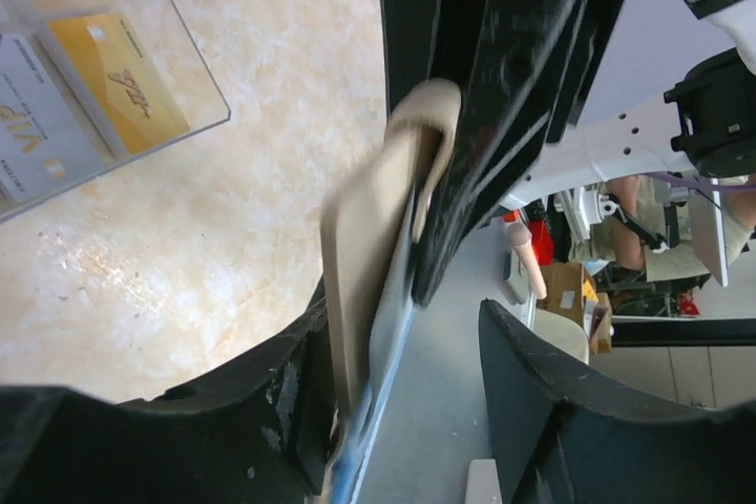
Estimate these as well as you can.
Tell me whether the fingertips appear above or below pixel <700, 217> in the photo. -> below
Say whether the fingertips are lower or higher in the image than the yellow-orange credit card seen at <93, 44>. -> lower
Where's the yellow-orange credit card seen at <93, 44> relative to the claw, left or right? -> left
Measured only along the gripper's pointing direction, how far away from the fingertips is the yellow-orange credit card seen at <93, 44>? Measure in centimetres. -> 20.6
